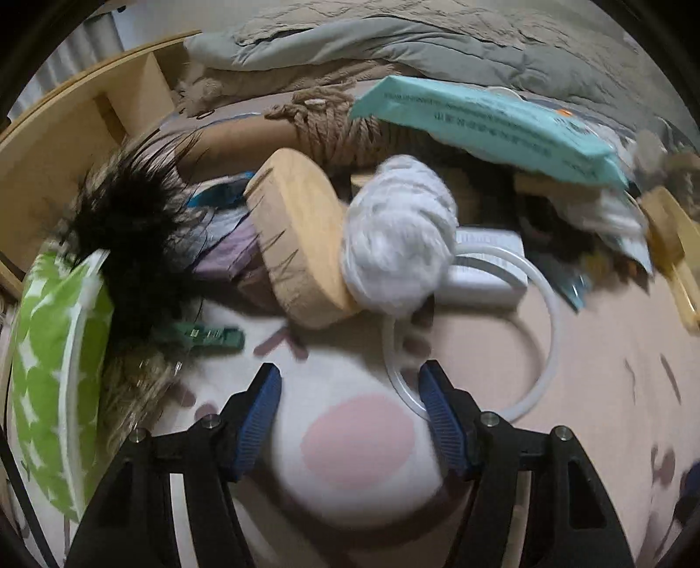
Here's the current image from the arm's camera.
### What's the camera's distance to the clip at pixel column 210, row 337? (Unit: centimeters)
The clip at pixel column 210, row 337 sits about 12.3 cm away.

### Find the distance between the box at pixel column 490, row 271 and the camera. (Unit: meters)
Looks like 0.110 m.

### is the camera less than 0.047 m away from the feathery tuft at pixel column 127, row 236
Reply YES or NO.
NO.

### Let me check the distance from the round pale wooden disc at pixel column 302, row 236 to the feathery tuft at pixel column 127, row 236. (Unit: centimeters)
About 8.3 cm.

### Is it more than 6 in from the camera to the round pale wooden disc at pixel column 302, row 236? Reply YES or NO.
NO.

